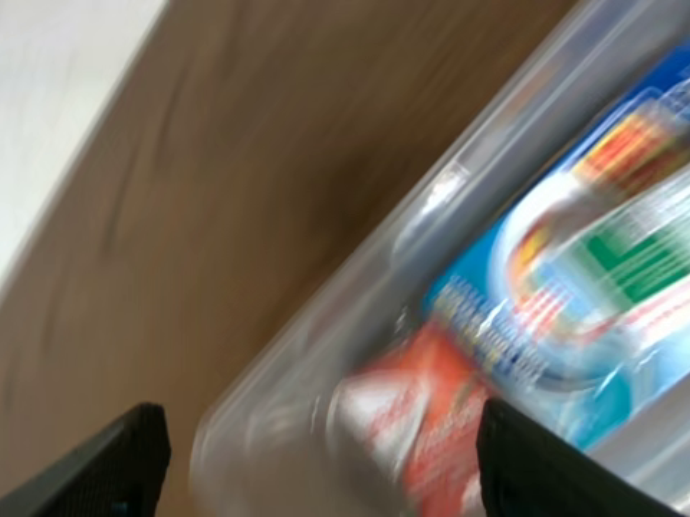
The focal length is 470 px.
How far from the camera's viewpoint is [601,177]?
0.223 meters

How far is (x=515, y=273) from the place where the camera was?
22.5 centimetres

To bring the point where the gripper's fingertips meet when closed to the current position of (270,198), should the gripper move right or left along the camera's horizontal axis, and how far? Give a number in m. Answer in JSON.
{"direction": "left", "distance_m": 0.046}

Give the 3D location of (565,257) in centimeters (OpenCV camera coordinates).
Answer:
(9.3, 0.0, 20.4)

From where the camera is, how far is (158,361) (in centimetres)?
35.7

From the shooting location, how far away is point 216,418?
1.081 ft

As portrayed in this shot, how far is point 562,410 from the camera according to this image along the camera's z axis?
21.5cm

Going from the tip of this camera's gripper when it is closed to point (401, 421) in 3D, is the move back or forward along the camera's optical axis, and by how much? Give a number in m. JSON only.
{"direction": "forward", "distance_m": 0.140}

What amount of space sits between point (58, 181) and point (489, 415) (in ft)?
1.552

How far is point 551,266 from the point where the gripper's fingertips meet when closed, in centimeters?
15.3

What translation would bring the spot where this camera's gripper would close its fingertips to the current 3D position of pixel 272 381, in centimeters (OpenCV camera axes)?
(-4.2, 4.9, 22.0)

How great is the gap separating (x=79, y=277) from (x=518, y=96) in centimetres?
38.1

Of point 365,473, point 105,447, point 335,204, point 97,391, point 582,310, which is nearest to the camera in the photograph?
point 105,447

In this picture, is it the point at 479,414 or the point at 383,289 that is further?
the point at 383,289

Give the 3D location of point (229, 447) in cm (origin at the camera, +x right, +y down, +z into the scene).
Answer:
(-8.2, 13.3, 32.2)

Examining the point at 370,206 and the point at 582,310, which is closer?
the point at 582,310

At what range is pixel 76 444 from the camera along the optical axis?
15.10 inches

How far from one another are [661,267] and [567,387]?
0.064 meters

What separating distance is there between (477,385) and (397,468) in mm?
58

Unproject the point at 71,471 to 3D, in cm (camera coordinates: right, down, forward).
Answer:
(-3.8, 3.0, 6.2)

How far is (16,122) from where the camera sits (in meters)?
0.376

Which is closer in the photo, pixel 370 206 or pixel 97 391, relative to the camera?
pixel 370 206

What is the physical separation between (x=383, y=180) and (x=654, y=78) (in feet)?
0.474

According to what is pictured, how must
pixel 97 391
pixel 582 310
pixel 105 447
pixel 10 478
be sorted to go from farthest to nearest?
1. pixel 10 478
2. pixel 97 391
3. pixel 582 310
4. pixel 105 447

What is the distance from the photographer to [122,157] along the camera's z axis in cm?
40.1

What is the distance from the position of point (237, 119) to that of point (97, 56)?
0.510 feet

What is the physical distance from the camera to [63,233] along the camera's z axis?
1.389ft
